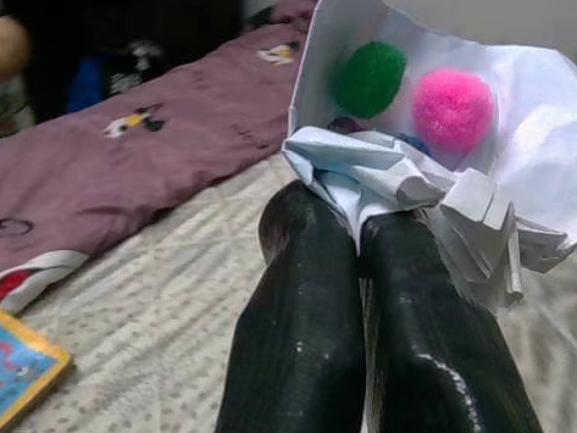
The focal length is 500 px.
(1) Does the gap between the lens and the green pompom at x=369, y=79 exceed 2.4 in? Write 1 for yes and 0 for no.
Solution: 1
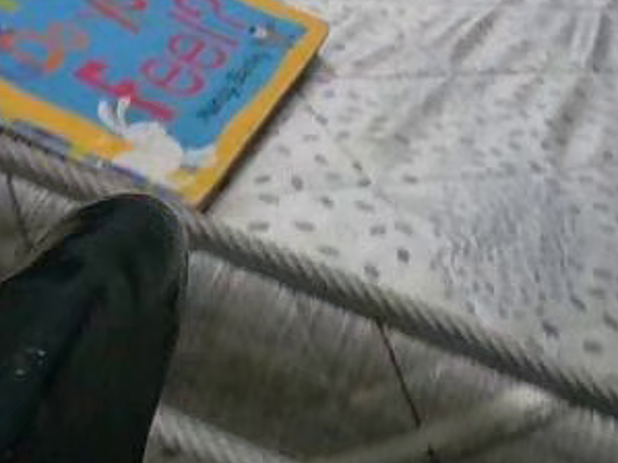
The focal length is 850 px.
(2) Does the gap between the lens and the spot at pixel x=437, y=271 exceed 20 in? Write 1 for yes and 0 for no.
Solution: 0
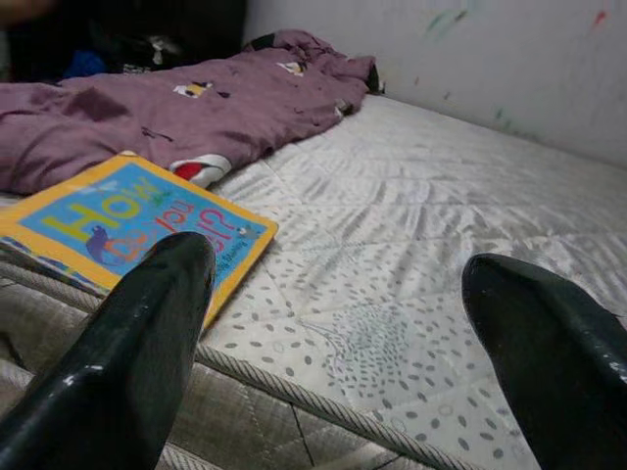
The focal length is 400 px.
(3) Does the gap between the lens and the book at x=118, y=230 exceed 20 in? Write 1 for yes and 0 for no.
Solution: 0
